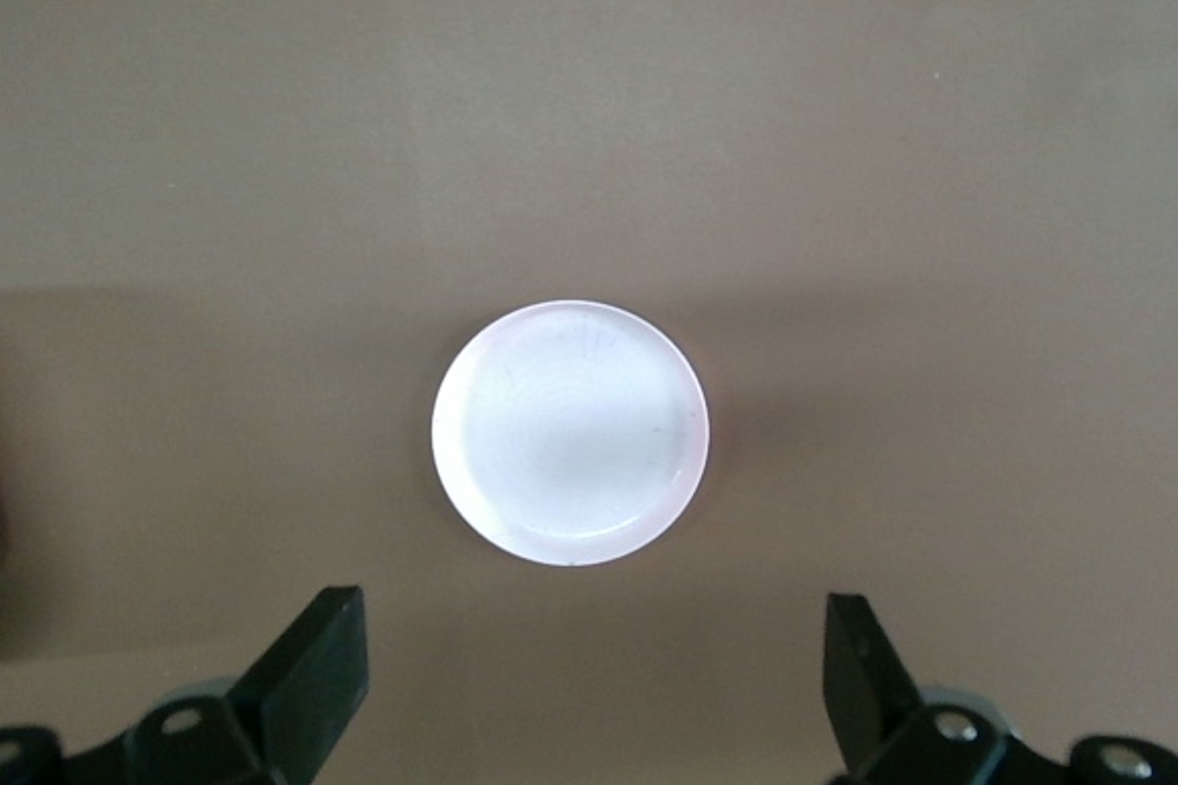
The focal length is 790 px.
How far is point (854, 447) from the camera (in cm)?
56.0
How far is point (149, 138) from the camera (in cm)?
50.0
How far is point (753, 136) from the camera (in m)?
0.522
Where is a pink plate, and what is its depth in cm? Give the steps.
Position in the image: (572, 433)
Opposite edges: (430, 434), (708, 434)
Size in pixels = 708 - 430 = 278 px
Real size ≈ 18.8 cm
Depth = focal length * real size / size in pixels = 790 * 18.8 / 278 = 53.4 cm
